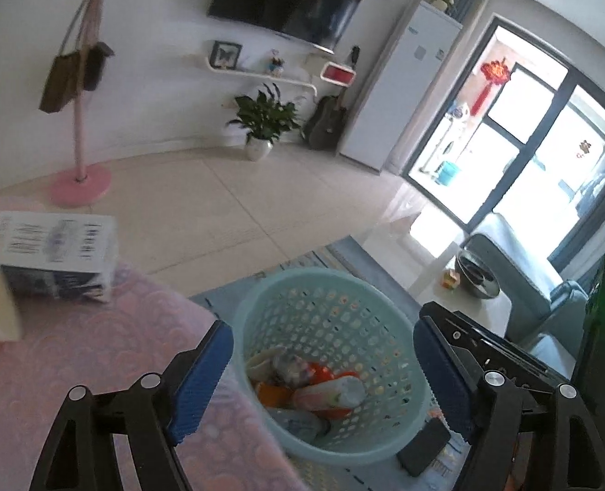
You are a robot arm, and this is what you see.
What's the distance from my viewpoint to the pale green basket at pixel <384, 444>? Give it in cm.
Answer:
About 24.6 cm.
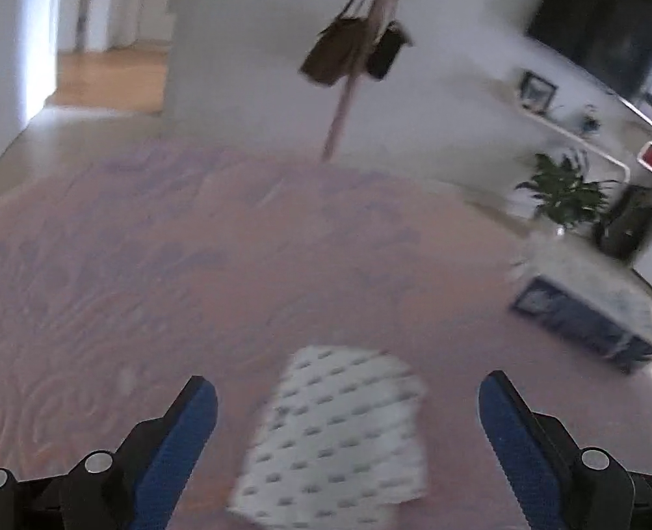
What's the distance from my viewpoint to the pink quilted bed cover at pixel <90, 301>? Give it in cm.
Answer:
About 17.7 cm.
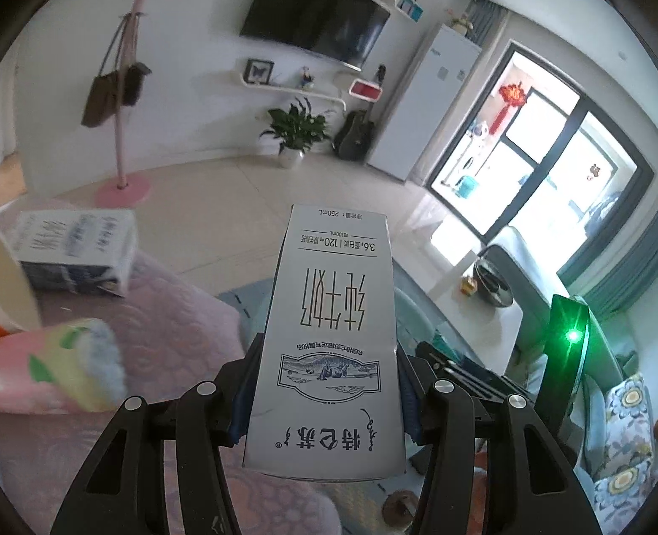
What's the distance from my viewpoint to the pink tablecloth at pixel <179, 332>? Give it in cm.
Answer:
About 14.3 cm.
